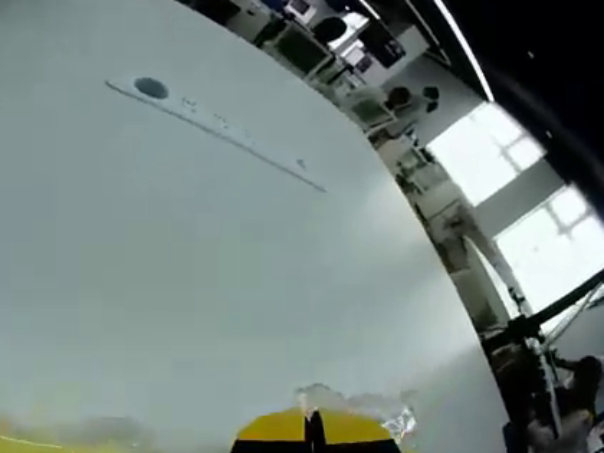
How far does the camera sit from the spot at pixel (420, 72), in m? 5.75 m
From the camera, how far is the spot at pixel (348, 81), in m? 3.39 m
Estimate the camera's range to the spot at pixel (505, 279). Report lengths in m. 3.77 m
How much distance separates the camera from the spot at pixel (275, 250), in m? 0.25 m
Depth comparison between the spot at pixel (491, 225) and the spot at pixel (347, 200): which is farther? the spot at pixel (491, 225)
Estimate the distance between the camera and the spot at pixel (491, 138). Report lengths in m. 4.57 m
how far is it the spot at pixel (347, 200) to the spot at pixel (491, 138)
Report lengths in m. 5.53 m
